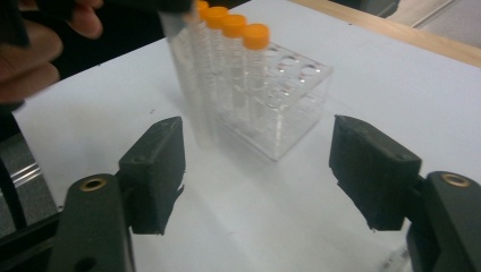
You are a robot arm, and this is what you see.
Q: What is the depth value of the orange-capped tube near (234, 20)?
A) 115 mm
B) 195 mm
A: B
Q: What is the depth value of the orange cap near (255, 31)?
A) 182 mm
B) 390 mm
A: A
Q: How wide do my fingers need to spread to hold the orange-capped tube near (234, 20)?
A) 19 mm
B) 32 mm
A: A
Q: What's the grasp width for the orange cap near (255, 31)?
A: 18 mm
